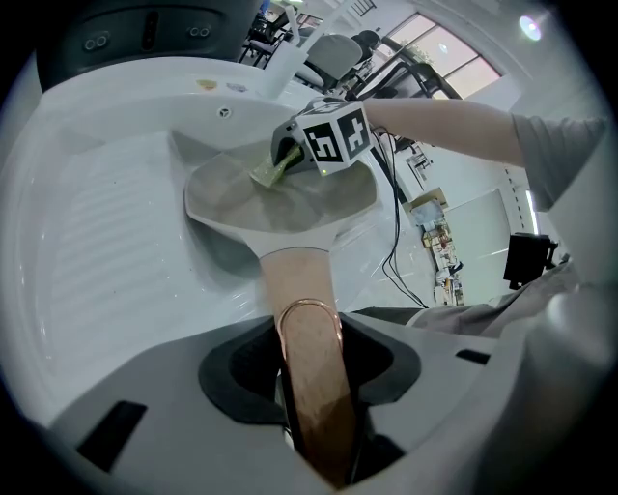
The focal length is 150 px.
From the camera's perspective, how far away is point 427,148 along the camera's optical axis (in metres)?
2.249

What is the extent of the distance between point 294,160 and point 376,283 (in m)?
1.747

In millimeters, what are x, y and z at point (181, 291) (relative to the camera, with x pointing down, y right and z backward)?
(40, -108, -98)

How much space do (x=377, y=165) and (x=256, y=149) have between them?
1.037 feet

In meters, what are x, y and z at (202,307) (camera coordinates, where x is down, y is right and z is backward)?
(0.052, -0.088, -0.100)

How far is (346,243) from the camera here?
201 millimetres

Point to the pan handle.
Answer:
(301, 291)

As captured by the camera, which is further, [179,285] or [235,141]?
[235,141]

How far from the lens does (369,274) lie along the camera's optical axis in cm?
20.2

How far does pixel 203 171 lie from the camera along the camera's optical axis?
0.221 m

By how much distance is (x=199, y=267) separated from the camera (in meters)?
0.117

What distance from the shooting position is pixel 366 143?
16.3 centimetres

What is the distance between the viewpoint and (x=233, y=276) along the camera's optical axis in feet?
0.423

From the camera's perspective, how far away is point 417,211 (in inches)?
122.77

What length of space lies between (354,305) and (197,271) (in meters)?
1.521

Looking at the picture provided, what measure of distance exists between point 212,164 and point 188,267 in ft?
0.769

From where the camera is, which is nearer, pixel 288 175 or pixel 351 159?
pixel 351 159

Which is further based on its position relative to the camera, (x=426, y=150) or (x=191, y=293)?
(x=426, y=150)
